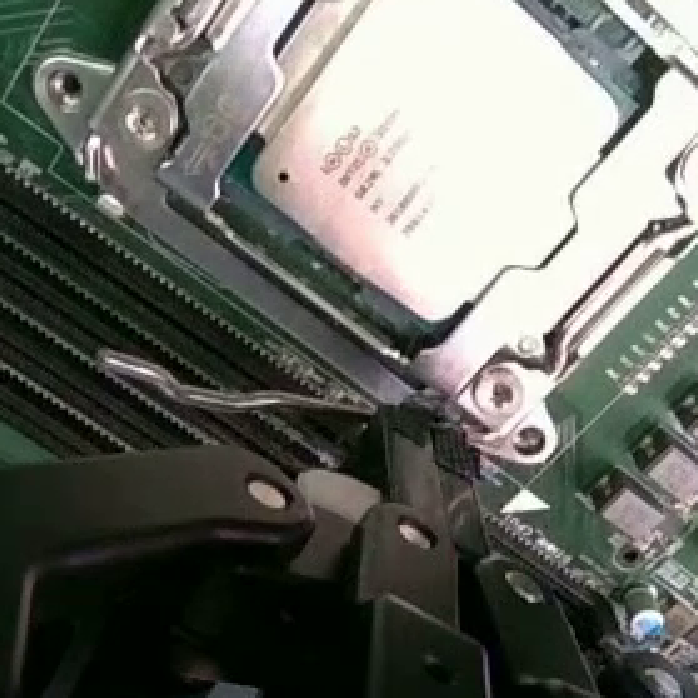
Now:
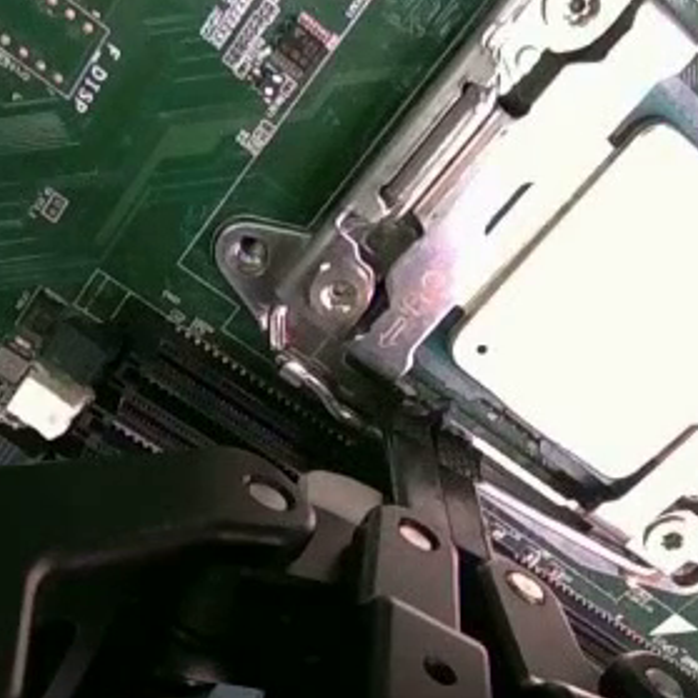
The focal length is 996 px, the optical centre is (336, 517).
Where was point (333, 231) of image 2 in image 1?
[135, 57]
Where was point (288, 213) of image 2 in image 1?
[99, 49]
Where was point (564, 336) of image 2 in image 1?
[363, 164]
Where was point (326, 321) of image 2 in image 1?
[134, 150]
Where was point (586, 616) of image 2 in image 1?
hidden
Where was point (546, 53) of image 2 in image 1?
out of view
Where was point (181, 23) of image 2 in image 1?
out of view
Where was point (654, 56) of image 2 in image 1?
out of view
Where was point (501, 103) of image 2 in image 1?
out of view
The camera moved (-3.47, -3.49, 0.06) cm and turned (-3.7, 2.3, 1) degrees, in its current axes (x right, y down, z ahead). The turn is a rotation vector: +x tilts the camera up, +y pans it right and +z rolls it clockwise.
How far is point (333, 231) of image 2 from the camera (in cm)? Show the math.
Same point in image 1: (135, 57)
Lens distortion: small
Without the rotation = (135, 57) rotated by (3.7, -2.3, -1) degrees = (77, -24)
Parallax in x = 77 − 333 = -256 px
Pixels from centre = 77 − 336 = -259 px
Depth = (focal length × move right − pixels from centre × move ahead) / parallax = (996 × (-3.47) − (-259) × 0.06) / (-256) = (-3456.12 − (-15.54)) / (-256) = -3440.58 / (-256) = 13.4 cm
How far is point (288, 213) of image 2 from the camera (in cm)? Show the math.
Same point in image 1: (99, 49)
Lens distortion: small
Without the rotation = (99, 49) rotated by (3.7, -2.3, -1) degrees = (38, -33)
Parallax in x = 38 − 288 = -250 px
Pixels from centre = 38 − 336 = -298 px
Depth = (focal length × move right − pixels from centre × move ahead) / parallax = (996 × (-3.47) − (-298) × 0.06) / (-250) = (-3456.12 − (-17.88)) / (-250) = -3438.24 / (-250) = 13.8 cm
